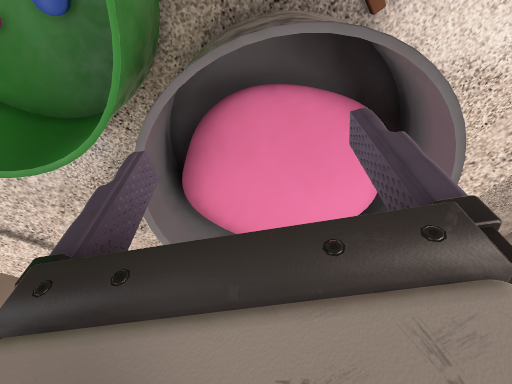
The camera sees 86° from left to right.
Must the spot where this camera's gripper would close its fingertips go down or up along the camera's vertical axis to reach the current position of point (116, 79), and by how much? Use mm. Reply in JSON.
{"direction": "up", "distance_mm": 125}

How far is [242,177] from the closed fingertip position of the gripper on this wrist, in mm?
383

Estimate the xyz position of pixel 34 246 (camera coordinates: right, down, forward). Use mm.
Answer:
(-706, 174, 869)

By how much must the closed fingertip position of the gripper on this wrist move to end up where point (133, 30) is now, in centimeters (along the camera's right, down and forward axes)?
(-17.0, -20.5, 23.8)

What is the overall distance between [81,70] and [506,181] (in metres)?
2.215

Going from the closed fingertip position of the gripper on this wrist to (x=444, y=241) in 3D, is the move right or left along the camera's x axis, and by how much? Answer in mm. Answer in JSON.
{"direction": "right", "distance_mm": 43}

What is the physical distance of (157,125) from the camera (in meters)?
0.486

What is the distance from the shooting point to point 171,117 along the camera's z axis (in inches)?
24.49

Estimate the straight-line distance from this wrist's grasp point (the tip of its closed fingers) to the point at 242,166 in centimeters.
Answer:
37.3

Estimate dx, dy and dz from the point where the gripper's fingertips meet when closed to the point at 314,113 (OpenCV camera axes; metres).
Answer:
(0.109, -0.116, 0.337)

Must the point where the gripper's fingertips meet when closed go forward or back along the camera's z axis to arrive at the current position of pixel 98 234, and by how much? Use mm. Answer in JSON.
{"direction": "back", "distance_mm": 47}

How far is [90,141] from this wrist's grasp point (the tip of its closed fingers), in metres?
0.371

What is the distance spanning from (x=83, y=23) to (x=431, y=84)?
23.91 inches

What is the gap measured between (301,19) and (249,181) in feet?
0.921

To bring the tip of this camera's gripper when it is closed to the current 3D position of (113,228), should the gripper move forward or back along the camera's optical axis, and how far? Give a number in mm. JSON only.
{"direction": "back", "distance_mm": 38}

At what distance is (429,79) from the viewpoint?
37.9cm

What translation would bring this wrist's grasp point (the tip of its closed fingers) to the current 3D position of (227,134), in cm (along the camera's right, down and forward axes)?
(-4.8, -8.2, 35.4)

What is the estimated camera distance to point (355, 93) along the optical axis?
23.54 inches

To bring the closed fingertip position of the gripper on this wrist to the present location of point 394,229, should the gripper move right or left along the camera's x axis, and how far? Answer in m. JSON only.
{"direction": "right", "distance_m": 0.035}

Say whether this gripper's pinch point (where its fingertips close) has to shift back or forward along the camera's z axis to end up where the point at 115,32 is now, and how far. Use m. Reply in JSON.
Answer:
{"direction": "forward", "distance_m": 0.179}
